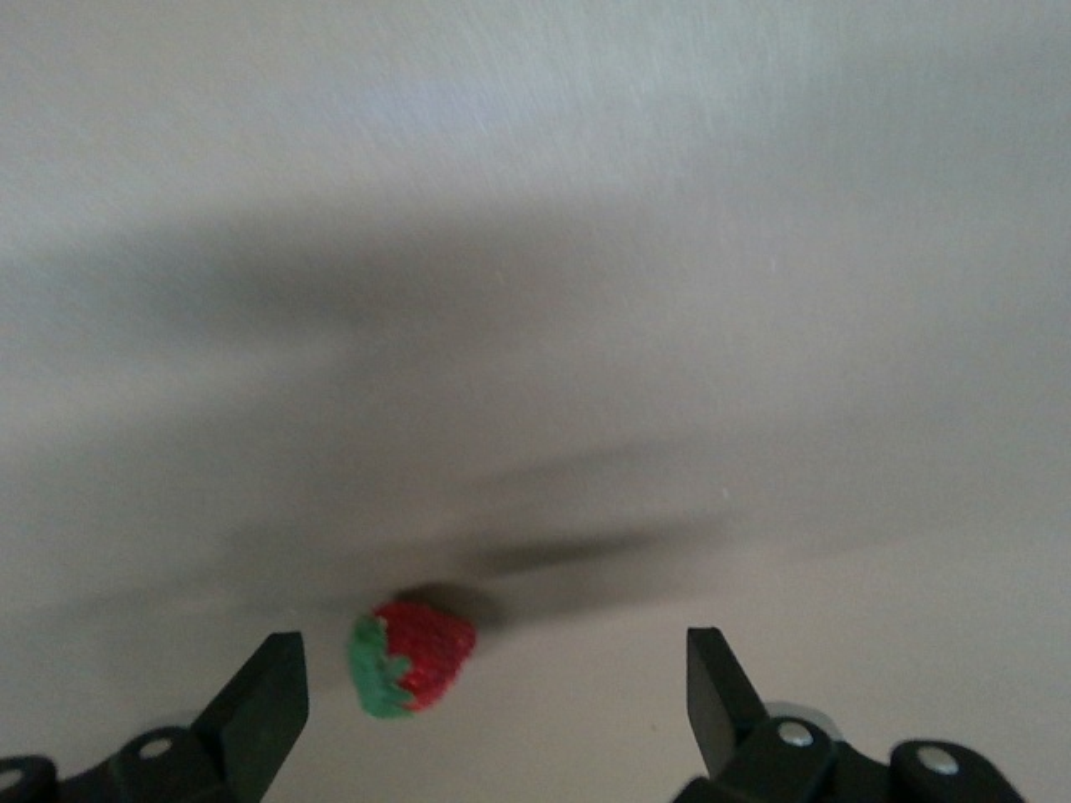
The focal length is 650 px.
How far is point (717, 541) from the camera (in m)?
0.20
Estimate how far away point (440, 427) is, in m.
0.18
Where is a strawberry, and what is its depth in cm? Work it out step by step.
Pixel: (410, 648)
Edge pixels: (350, 641), (452, 680)
Size in pixels = sqrt((452 - 350)^2 + (680 - 641)^2) = 109 px
True size ≈ 3.1 cm
Depth = focal length * true size / size in pixels = 650 * 3.1 / 109 = 18.5 cm
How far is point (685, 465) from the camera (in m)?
0.18
